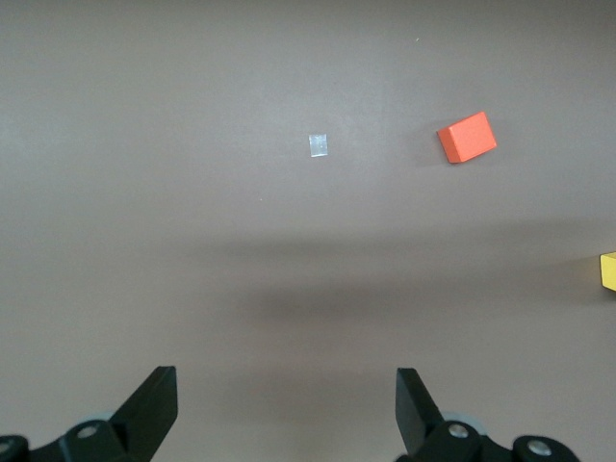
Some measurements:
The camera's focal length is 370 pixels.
> In the robot's wrist image, does the tool tip move up or down to aim at the orange cube?
Up.
> how far ahead along the gripper direction is the orange cube
(Unit: centimeters) Roughly is fine. Say it as you would aloud.
Thirty-three centimetres.
> Compared with the jaws, is the orange cube on the left or the right?
Right.
